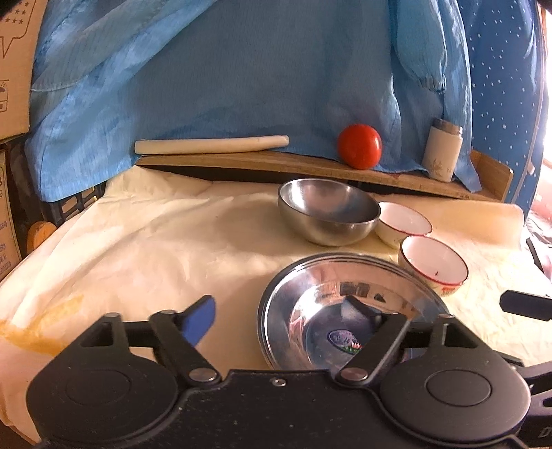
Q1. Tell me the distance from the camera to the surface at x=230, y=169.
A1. The estimated depth of the surface at x=230, y=169 from the camera is 37.9 centimetres.

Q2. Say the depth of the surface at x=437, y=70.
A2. The estimated depth of the surface at x=437, y=70 from the camera is 23.4 centimetres.

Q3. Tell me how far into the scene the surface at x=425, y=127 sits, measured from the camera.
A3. The camera depth at the surface at x=425, y=127 is 39.9 centimetres.

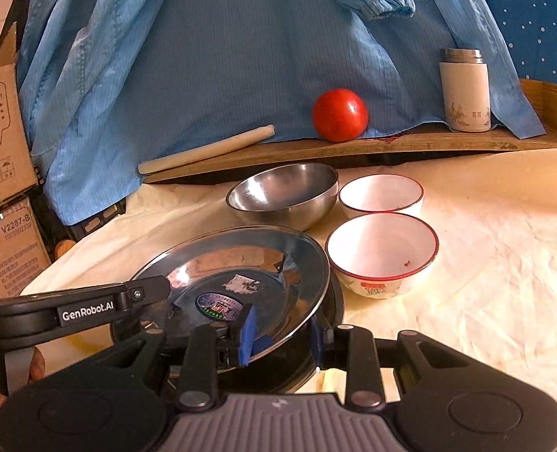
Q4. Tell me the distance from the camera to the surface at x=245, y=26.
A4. The estimated depth of the surface at x=245, y=26 from the camera is 35.9 centimetres.

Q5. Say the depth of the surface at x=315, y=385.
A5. The estimated depth of the surface at x=315, y=385 from the camera is 14.3 centimetres.

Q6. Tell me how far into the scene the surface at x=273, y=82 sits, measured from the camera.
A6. The camera depth at the surface at x=273, y=82 is 40.2 centimetres.

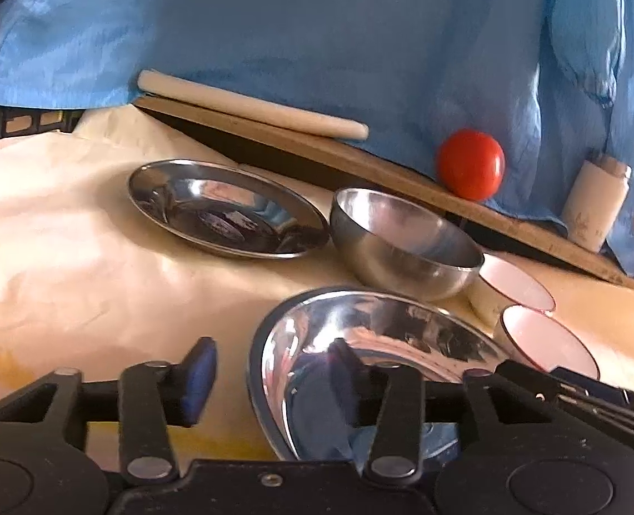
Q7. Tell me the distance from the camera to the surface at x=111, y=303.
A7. The estimated depth of the surface at x=111, y=303 from the camera is 18.7 centimetres.

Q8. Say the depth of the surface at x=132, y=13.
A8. The estimated depth of the surface at x=132, y=13 from the camera is 31.1 centimetres.

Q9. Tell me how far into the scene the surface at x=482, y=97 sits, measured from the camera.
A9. The camera depth at the surface at x=482, y=97 is 38.9 centimetres.

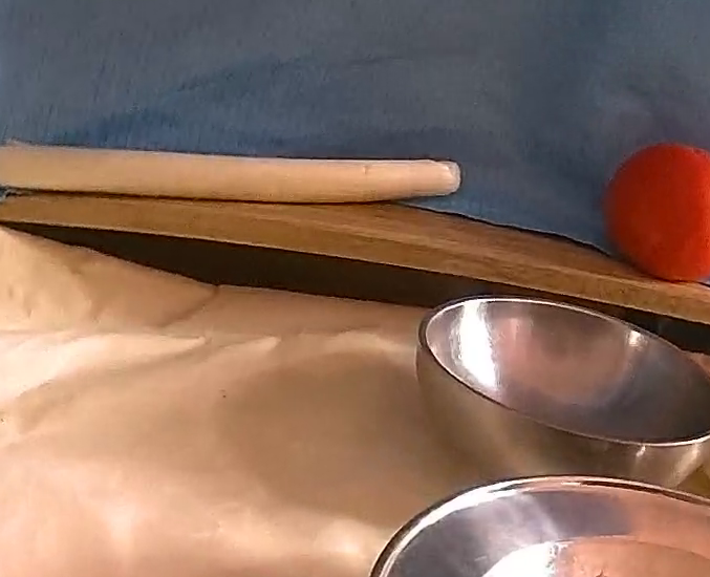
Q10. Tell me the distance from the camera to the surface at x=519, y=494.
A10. The estimated depth of the surface at x=519, y=494 from the camera is 19.2 centimetres.

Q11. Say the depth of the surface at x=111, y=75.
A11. The estimated depth of the surface at x=111, y=75 from the camera is 37.3 centimetres.

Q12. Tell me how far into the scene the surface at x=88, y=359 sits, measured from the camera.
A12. The camera depth at the surface at x=88, y=359 is 34.7 centimetres.

